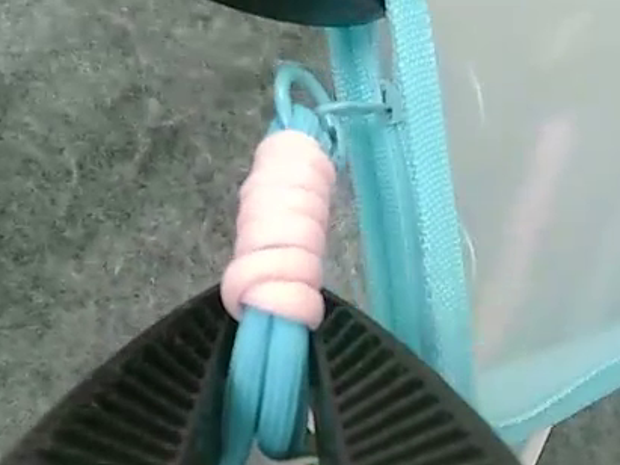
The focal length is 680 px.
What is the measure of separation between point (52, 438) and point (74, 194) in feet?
0.512

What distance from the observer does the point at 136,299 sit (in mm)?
234

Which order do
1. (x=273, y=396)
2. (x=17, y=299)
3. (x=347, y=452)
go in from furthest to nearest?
(x=17, y=299) → (x=273, y=396) → (x=347, y=452)

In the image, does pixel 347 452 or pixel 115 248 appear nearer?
pixel 347 452

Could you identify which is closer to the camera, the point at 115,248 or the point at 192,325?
the point at 192,325

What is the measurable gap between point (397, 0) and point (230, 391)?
0.312 feet

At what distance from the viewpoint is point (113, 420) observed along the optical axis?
9.3 cm

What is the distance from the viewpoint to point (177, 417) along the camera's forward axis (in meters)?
0.097

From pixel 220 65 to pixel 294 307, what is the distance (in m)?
0.149

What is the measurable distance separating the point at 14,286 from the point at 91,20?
0.094m

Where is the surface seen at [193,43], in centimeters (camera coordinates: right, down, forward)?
(-4.2, -6.8, 24.1)

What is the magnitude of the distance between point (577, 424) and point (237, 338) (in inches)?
7.43

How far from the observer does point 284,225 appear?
0.122 m

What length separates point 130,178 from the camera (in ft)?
0.773

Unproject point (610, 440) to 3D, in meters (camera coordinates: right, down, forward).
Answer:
(0.113, 0.078, 0.261)

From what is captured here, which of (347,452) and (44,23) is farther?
(44,23)

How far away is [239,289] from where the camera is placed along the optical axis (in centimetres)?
11.9

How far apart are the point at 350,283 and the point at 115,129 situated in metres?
0.099

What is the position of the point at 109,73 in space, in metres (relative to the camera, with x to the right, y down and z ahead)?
(-0.070, -0.056, 0.236)

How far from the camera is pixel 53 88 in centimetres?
23.3

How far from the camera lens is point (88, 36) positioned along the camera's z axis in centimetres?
23.6

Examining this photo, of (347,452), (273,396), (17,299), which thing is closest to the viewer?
(347,452)

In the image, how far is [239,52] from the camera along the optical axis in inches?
9.60
